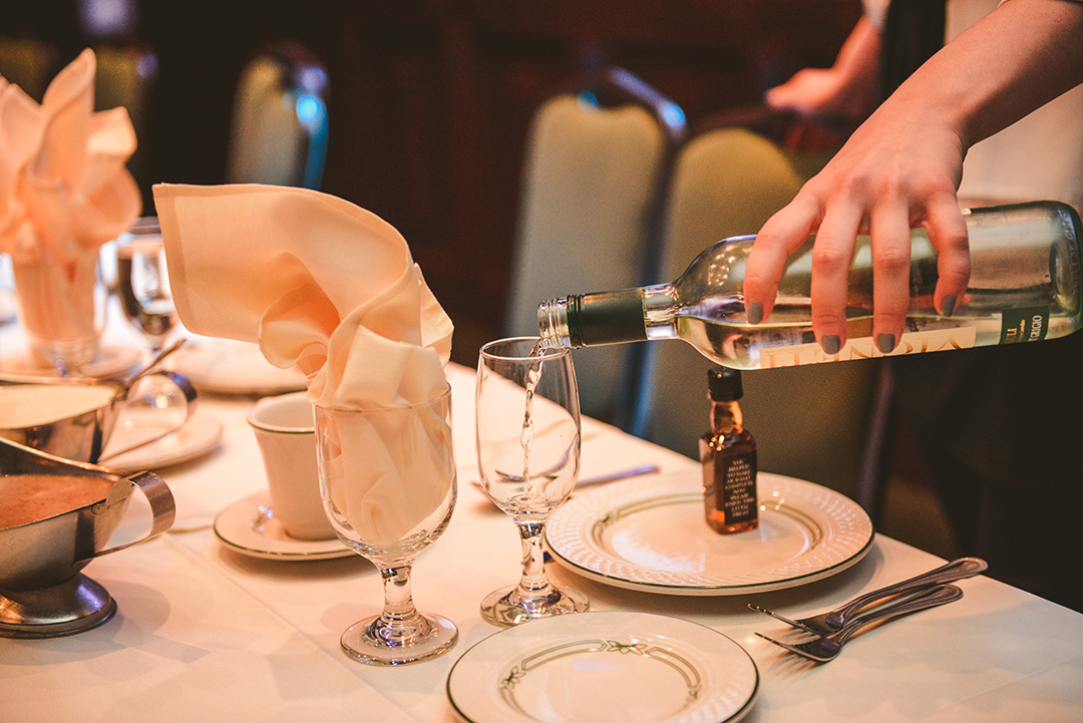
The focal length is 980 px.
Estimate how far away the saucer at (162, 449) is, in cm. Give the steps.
Edge pixels: (117, 471), (218, 420)
Actual span ≈ 12.5 cm
Apparent span = √((218 − 117)² + (471 − 420)²) = 113 px
Distance = focal length × actual span ÷ apparent span = 980 × 12.5 ÷ 113 = 108.4 cm
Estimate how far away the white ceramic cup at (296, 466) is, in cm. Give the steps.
Edge pixels: (279, 395), (305, 540)
Actual span ≈ 12.4 cm
Apparent span = √((305 − 279)² + (540 − 395)²) = 147 px
Distance = focal length × actual span ÷ apparent span = 980 × 12.4 ÷ 147 = 82.7 cm
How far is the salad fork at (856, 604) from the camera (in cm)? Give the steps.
Edge pixels: (768, 615), (986, 566)
Actual span ≈ 16.2 cm
Apparent span = √((986 − 768)² + (615 − 566)²) = 223 px
Distance = focal length × actual span ÷ apparent span = 980 × 16.2 ÷ 223 = 71.2 cm
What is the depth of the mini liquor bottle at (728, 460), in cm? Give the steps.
Edge pixels: (721, 365), (735, 533)
Actual span ≈ 14.5 cm
Apparent span = √((735 − 721)² + (533 − 365)²) = 169 px
Distance = focal length × actual span ÷ apparent span = 980 × 14.5 ÷ 169 = 84.1 cm
